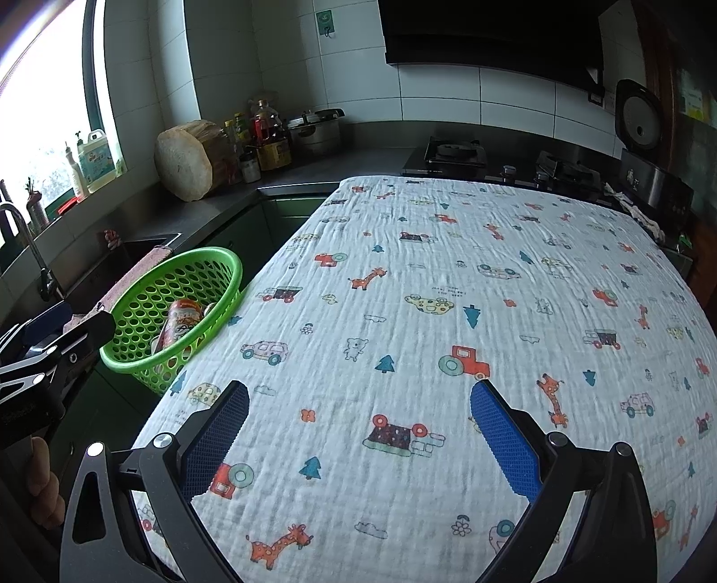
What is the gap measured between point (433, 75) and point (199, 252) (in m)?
1.059

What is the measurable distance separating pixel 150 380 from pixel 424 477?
1.042ft

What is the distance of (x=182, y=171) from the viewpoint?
748mm

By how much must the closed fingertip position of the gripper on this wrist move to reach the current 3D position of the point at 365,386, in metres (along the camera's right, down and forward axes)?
(0.005, 0.030, 0.091)

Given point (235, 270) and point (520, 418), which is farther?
point (235, 270)

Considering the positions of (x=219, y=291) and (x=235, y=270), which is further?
(x=219, y=291)

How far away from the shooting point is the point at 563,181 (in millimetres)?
623

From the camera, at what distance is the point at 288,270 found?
1.184 ft

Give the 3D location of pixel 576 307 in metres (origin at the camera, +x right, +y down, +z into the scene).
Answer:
(0.254, 0.002, 0.247)

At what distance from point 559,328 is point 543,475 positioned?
0.240 m

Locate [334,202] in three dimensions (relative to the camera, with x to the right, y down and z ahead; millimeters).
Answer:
(-48, -211, 534)

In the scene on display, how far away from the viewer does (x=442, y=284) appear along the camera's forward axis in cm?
30.4

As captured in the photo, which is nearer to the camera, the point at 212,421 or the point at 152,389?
the point at 212,421

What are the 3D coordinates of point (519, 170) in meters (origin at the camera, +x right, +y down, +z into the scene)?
(0.545, -0.453, 0.731)

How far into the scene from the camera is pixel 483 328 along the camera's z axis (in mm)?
248

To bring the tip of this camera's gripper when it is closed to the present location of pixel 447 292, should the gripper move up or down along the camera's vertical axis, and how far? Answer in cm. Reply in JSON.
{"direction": "up", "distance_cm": 5.1}

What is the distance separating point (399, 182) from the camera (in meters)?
0.598

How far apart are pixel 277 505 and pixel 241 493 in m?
0.030

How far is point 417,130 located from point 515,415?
1177 mm

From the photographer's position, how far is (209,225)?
0.625m

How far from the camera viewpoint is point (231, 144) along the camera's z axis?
70.3 centimetres

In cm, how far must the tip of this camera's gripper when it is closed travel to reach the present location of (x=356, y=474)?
8.9

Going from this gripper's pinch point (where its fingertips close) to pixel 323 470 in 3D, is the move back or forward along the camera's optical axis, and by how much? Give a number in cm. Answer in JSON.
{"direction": "forward", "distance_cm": 4.1}

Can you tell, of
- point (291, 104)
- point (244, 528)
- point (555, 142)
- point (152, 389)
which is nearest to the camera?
point (244, 528)

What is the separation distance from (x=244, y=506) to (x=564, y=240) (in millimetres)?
534

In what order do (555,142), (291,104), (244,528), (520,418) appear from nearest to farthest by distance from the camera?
(520,418) < (244,528) < (555,142) < (291,104)

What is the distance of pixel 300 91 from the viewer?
95.1 centimetres
